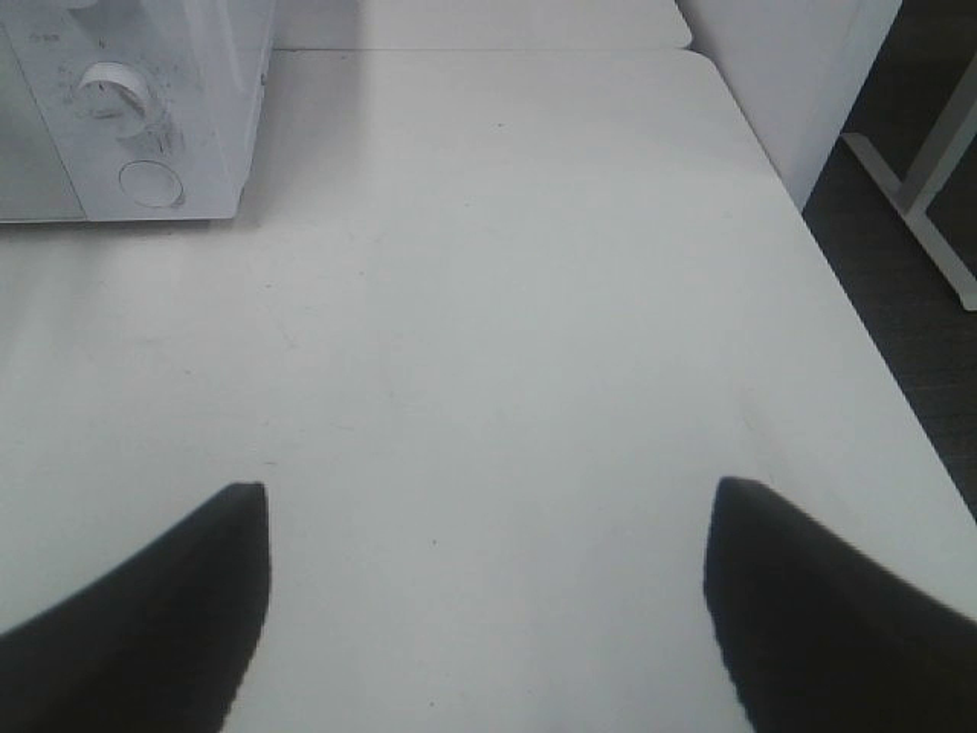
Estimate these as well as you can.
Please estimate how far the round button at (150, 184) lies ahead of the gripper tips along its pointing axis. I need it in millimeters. Around 379 mm to go.
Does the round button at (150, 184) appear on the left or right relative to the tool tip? Left for the round button at (150, 184).
